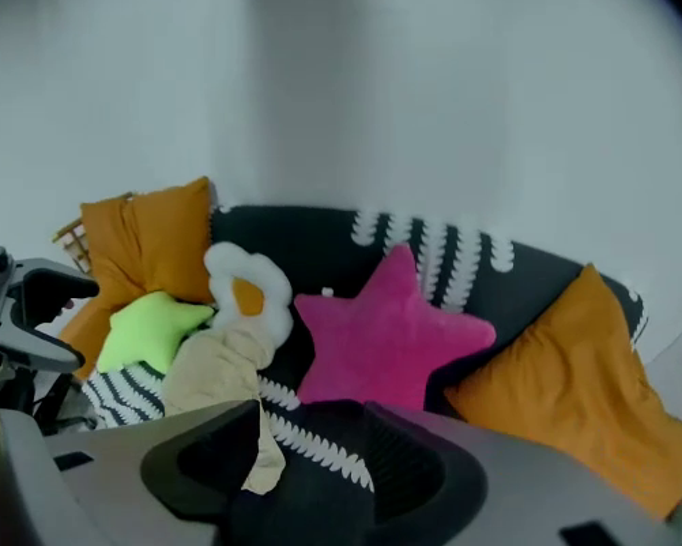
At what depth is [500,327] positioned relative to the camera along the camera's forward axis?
1.215 ft

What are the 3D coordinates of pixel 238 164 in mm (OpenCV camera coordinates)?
(-252, -289, 466)

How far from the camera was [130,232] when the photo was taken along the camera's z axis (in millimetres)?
457

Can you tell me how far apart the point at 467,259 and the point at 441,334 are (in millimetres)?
155

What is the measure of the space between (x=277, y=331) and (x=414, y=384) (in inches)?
13.36

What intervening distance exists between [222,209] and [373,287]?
0.485 meters

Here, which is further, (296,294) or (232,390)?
(296,294)

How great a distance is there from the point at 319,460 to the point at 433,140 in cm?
61.8

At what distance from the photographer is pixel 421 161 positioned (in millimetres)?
364

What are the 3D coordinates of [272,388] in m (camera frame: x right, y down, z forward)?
(-0.147, 0.257, 0.396)

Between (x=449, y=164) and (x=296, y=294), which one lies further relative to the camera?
(x=296, y=294)

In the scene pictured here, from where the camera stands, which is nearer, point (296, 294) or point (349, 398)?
point (349, 398)

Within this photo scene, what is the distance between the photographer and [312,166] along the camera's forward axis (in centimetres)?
43.0

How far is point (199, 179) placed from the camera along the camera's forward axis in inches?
19.37

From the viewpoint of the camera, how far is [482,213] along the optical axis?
37.3 cm

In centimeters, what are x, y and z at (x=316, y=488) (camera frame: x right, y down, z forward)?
(-2.9, 38.4, 25.3)

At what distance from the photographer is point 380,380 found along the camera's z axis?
0.321 metres

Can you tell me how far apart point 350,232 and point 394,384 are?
0.305 m

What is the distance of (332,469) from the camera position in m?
0.280

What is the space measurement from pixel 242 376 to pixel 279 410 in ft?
0.363

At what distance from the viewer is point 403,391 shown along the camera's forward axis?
0.325 m
